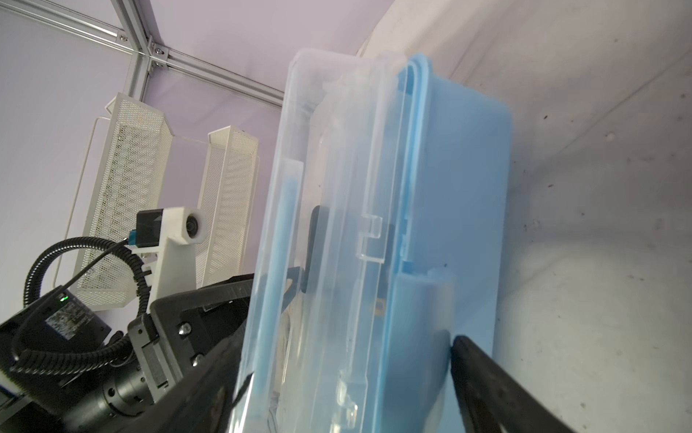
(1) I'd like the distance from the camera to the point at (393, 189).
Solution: 9.8 cm
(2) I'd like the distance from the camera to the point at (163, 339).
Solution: 15.7 cm
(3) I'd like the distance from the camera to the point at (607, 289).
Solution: 12.6 cm
